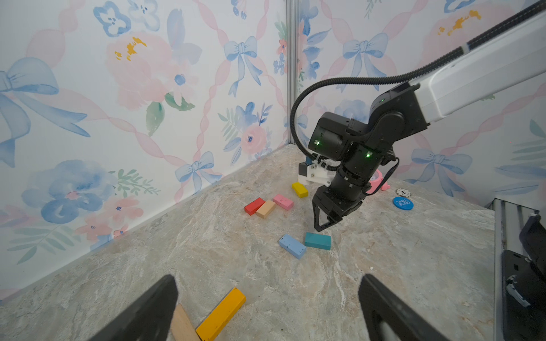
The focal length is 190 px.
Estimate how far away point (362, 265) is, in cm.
41.0
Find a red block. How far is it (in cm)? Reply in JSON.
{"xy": [254, 205], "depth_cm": 56.7}
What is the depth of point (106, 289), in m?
0.401
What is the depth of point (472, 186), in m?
0.579
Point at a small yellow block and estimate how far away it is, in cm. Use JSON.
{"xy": [215, 322], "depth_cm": 32.9}
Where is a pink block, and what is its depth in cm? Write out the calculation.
Pixel: (285, 203)
Edge pixels: (274, 197), (292, 207)
Size in pixels = √((292 - 274)² + (207 - 197)²) = 21 px
Real size ≈ 6.2 cm
Depth = focal length × real size / size in pixels = 190 × 6.2 / 21 = 56.1 cm
